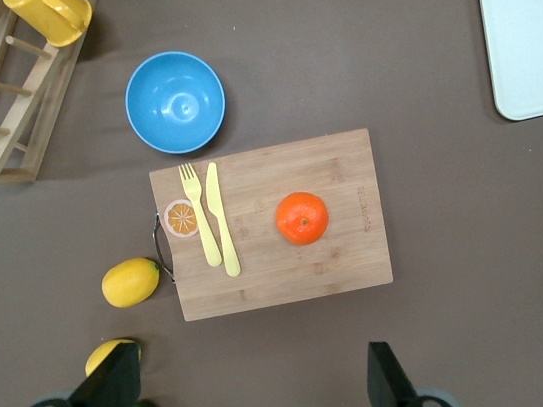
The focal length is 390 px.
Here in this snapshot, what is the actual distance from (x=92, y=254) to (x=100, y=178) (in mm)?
120

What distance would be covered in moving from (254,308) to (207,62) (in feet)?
1.239

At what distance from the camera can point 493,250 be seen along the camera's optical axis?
597mm

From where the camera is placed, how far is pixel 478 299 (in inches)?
23.82

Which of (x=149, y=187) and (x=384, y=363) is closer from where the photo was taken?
(x=384, y=363)

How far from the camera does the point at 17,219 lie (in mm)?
605

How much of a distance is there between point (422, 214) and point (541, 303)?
24.4 centimetres

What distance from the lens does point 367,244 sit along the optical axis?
1.921 feet

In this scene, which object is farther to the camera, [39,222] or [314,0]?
[39,222]

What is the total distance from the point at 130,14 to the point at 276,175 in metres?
0.317

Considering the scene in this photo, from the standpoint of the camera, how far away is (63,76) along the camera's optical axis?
0.563 m

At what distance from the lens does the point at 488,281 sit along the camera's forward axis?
60.2 cm

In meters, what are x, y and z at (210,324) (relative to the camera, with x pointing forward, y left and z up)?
(0.617, 0.097, -0.193)

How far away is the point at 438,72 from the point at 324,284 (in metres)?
0.361

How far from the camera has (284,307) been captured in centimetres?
61.2

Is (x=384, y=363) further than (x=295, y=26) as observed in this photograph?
No

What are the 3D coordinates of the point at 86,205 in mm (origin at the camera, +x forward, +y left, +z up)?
(600, 285, -3)

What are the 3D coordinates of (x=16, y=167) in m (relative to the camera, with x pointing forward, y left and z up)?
(0.592, 0.387, 0.055)

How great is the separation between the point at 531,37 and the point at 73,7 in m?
0.634

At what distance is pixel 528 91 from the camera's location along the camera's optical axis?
0.568 meters

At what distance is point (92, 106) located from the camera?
0.582 metres
